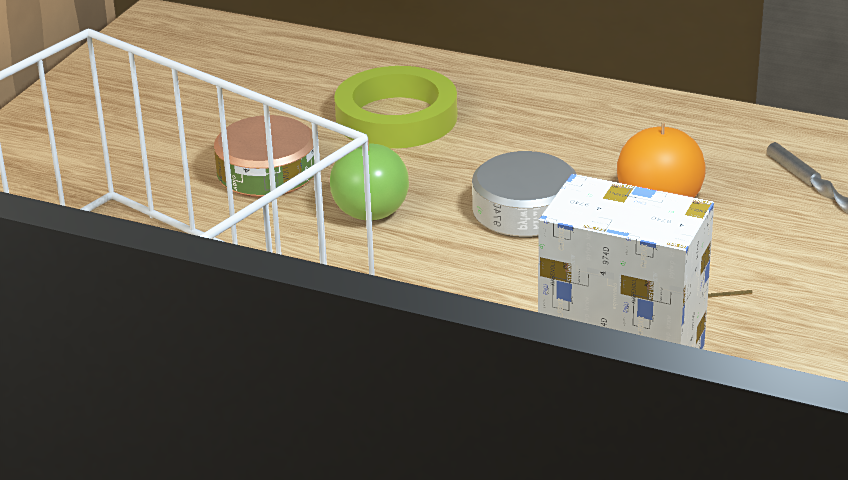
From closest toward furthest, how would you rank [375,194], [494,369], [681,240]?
[494,369] < [681,240] < [375,194]

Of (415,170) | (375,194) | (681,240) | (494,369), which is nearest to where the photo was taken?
(494,369)

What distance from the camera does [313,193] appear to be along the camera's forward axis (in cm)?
152.5

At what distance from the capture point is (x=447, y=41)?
3.41 meters

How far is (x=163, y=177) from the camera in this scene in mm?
1553

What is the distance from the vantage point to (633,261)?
3.838ft

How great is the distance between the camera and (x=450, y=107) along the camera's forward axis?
1.59 m

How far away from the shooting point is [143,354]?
0.88 m

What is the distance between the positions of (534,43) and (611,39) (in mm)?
143

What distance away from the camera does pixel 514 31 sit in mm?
3441

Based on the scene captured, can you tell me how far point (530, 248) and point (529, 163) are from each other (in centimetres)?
8.0

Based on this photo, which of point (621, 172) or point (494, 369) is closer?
point (494, 369)

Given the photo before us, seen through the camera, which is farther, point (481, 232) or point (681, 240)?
point (481, 232)

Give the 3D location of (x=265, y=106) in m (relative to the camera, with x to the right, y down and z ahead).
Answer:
(-0.116, -0.097, 1.341)

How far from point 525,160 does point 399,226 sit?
116mm

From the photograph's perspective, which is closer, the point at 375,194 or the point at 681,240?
the point at 681,240

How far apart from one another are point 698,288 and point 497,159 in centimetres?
32.8

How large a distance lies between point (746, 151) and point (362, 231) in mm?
342

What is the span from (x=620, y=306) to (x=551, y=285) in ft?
0.16

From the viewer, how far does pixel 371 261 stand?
1.34m

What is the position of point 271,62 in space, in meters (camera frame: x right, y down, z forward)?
(-0.143, -0.166, 1.725)

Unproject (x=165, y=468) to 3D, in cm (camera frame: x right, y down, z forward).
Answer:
(-12.9, 11.4, 91.8)

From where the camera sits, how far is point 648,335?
1.20m
